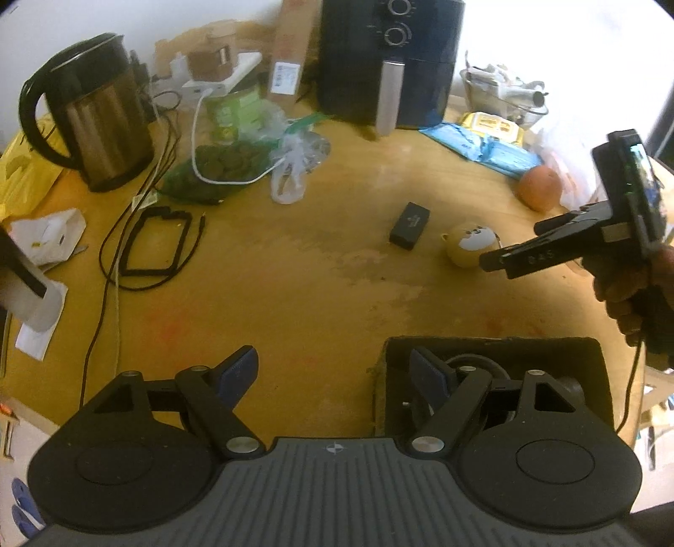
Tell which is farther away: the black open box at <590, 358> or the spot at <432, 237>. The spot at <432, 237>
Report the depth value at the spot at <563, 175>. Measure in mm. 434 millimetres
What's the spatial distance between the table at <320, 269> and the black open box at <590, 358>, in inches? 12.5 inches
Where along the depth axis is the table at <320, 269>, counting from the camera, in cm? 35.4 centimetres
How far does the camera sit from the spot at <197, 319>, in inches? 12.2 inches
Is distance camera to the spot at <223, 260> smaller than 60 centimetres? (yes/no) Yes
